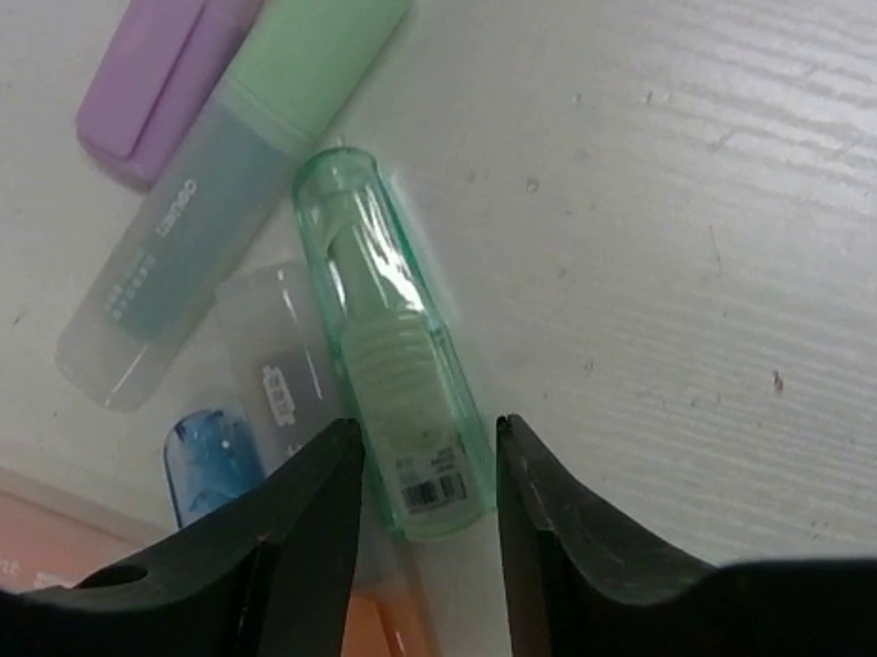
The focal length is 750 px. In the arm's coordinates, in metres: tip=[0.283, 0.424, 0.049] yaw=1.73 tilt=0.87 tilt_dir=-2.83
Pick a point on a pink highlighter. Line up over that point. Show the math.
Pink highlighter: at (196, 0)
Spot straight below the gripper: (433, 429)
Error right in the picture ≈ -0.048 m
Error up in the picture ≈ 0.090 m
Picture right, in the arm's axes = (cos(yaw), sin(yaw)) = (cos(1.73), sin(1.73)) = (-0.159, 0.987)
Picture up, in the arm's axes = (-sin(yaw), cos(yaw)) = (-0.987, -0.159)
Move = error right × picture right + error up × picture up = -0.048 × (-0.159, 0.987) + 0.090 × (-0.987, -0.159) = (-0.081, -0.062) m
Goal = tip + move = (0.283, 0.424) + (-0.081, -0.062) = (0.202, 0.362) m
Length of the move = √((-0.081)² + (-0.062)²) = 0.102 m
Lined up to begin with (within 0.02 m)? 0.102 ≥ 0.02, so no
